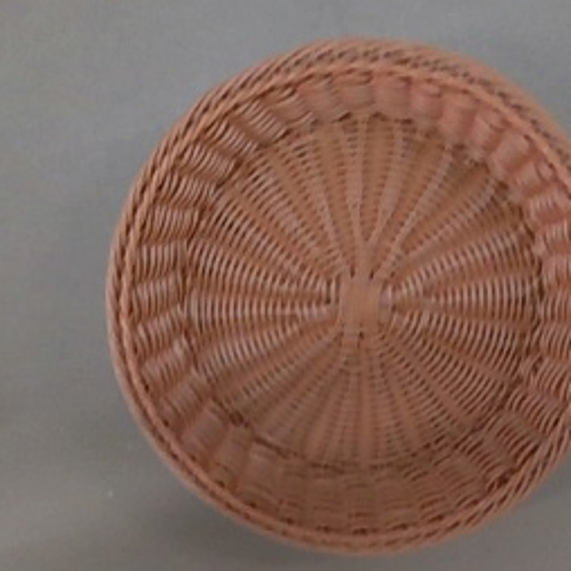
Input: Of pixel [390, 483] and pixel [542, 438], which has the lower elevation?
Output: pixel [390, 483]
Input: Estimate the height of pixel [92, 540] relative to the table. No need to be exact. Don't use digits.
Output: zero inches
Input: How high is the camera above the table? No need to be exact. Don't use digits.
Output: twenty-two inches
